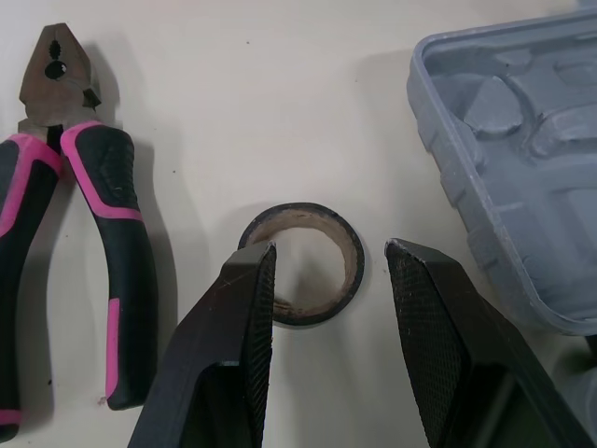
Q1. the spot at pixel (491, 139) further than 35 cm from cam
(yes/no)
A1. no

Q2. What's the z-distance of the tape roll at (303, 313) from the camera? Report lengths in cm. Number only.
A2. 12.0

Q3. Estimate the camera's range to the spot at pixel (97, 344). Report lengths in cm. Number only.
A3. 11.5

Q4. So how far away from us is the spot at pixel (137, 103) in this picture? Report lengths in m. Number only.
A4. 0.155

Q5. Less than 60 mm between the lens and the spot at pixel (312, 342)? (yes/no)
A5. no

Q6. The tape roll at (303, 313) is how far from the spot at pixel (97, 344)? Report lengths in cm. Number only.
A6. 6.7

